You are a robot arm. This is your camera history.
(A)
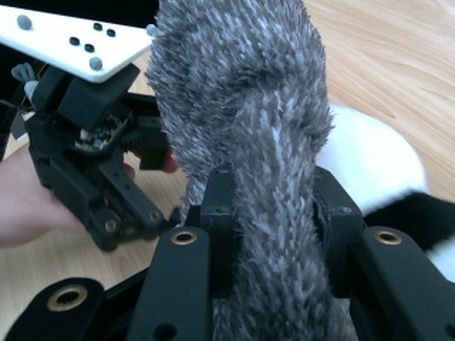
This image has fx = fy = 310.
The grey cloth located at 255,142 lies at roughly 8.1 cm from the camera.
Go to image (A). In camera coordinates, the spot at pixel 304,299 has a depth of 6.8 cm.
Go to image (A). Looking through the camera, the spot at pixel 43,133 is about 17.1 cm away.
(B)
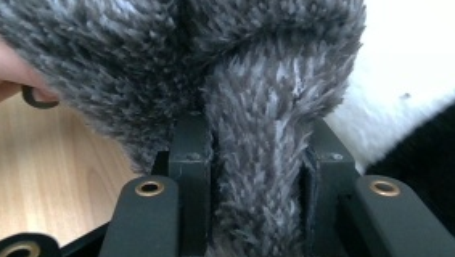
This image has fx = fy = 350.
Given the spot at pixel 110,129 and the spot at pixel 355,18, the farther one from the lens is the spot at pixel 110,129.
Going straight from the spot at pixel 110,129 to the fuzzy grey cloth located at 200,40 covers 4.1 cm.
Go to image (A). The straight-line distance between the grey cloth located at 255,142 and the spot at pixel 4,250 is 33.1 cm.
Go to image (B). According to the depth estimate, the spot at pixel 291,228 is 7.7 cm from the camera.
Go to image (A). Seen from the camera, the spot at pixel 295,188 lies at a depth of 7.6 cm.
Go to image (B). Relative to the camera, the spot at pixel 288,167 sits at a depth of 7.6 cm.
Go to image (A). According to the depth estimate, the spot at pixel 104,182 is 17.6 cm from the camera.
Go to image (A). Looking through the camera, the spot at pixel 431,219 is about 13.1 cm away.
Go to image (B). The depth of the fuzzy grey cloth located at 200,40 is 8.2 cm.
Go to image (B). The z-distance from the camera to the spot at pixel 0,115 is 26.0 cm.
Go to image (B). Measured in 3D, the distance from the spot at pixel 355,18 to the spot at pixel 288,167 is 3.5 cm.
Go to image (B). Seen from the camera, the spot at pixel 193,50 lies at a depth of 8.5 cm.
